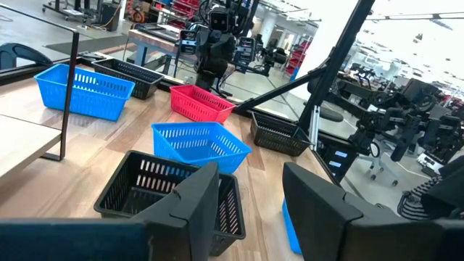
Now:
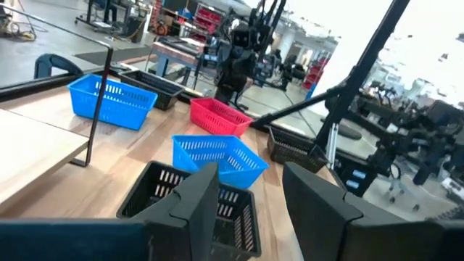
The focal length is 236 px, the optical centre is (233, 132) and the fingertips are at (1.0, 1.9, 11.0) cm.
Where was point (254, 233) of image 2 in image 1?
[239, 216]
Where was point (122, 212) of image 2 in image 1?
[99, 204]
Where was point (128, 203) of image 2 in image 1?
[106, 195]
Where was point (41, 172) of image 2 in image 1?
[8, 168]
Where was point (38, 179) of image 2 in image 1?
[5, 176]
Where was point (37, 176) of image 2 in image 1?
[3, 173]
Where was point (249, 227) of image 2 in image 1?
[233, 211]
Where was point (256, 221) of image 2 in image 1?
[240, 205]
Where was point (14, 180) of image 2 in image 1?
out of view
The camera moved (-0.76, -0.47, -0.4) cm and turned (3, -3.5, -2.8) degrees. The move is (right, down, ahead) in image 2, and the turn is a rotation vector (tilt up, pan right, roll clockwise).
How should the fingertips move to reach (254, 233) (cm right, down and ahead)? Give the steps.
In image 1: (239, 216)
Lens distortion: small
Without the rotation = (239, 216) rotated by (-3, 3.5, 2.8) degrees = (249, 231)
Disparity in x = 249 - 254 = -5 px, too small to triangulate
Estimated depth ~ 28.0 cm
Right of the camera = (x - centre x) * depth / focal length = (254 - 233) * 28.0 / 236 = 2.5 cm
Down from the camera = (y - centre y) * depth / focal length = (233 - 132) * 28.0 / 236 = 12.0 cm
From the fingertips = (right, down, depth) - fingertips = (2.5, 12.0, 28.0) - (1.0, 1.9, 11.0) = (1.5, 10.1, 17.0) cm
Between the fingers? no
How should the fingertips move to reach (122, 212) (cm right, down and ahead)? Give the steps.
In image 1: (99, 204)
Lens distortion: small
Without the rotation = (99, 204) rotated by (-3, 3.5, 2.8) degrees = (112, 209)
Disparity in x = 112 - 122 = -10 px
Pixels from centre = 112 - 233 = -121 px
Depth = (focal length * move right - pixels from centre * move ahead) / disparity = (236 * (-0.76) - (-121) * (-0.4)) / (-10) = (-179.36 - 48.4) / (-10) = -227.76 / (-10) = 22.8 cm
Right of the camera = (x - centre x) * depth / focal length = (122 - 233) * 22.8 / 236 = -10.7 cm
Down from the camera = (y - centre y) * depth / focal length = (212 - 132) * 22.8 / 236 = 7.7 cm
From the fingertips = (right, down, depth) - fingertips = (-10.7, 7.7, 22.8) - (1.0, 1.9, 11.0) = (-11.7, 5.8, 11.8) cm
Between the fingers? no
